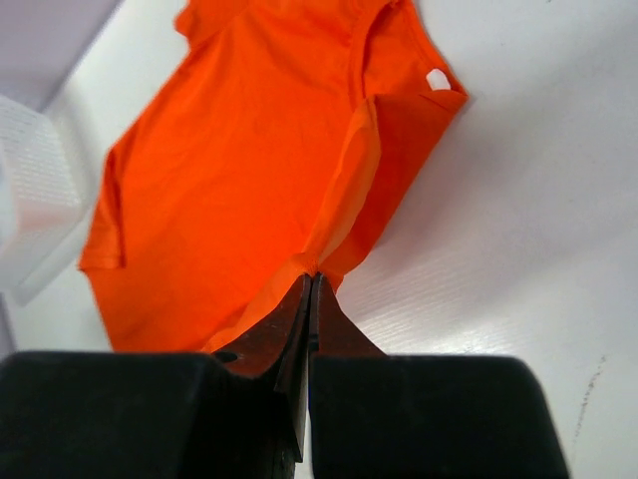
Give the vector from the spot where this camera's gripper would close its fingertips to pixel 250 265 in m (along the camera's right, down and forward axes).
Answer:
(-0.079, 0.013, 0.283)

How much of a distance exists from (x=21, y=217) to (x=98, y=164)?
0.124 m

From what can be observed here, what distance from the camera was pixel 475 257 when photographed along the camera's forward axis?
12.48 inches

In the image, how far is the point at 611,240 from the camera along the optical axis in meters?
0.271

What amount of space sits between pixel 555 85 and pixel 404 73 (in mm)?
116

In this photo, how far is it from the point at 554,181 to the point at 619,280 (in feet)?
0.269

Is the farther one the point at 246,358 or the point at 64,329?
the point at 64,329

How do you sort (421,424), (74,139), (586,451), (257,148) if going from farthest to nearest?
(74,139), (257,148), (586,451), (421,424)

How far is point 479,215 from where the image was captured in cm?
31.4

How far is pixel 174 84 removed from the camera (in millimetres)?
474

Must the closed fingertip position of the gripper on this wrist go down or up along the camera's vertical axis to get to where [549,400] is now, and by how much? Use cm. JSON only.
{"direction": "down", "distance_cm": 10.5}

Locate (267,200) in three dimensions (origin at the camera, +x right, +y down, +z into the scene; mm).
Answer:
(-63, -40, 417)

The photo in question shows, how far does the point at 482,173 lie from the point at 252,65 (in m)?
0.266

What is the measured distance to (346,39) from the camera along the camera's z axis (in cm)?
35.5

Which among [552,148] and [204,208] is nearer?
[552,148]

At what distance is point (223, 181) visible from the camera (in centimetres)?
44.8

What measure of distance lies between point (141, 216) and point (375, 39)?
37.6cm

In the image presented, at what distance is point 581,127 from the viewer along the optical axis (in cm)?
27.7

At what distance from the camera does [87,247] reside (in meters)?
0.569

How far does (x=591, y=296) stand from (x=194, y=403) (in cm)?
31.9

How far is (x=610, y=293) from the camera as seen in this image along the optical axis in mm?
273

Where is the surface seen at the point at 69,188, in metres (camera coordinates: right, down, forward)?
(-0.395, -0.076, 0.595)

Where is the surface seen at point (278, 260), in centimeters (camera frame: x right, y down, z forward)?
(-5.1, 2.5, 41.2)

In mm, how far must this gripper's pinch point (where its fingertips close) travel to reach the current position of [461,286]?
211

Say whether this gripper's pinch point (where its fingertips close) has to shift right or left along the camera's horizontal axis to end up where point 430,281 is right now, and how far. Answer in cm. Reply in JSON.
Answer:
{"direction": "right", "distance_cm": 9.4}

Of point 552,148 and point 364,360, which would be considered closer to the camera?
point 364,360

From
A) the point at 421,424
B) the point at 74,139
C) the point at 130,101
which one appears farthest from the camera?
the point at 74,139
